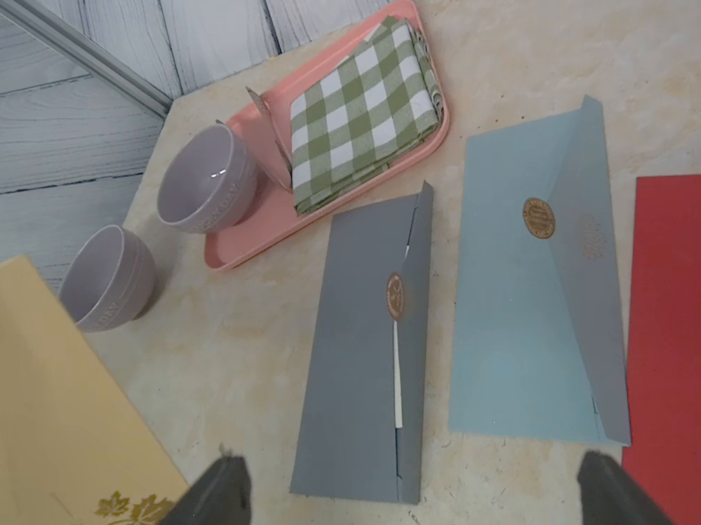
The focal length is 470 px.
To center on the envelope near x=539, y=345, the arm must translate right.
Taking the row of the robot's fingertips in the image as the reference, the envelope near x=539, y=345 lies above it.
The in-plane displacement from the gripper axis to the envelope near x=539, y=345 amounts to 3.0 inches right and 4.9 inches down.
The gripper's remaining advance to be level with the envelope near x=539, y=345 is 6.6 inches.
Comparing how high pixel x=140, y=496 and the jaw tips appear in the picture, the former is lower.
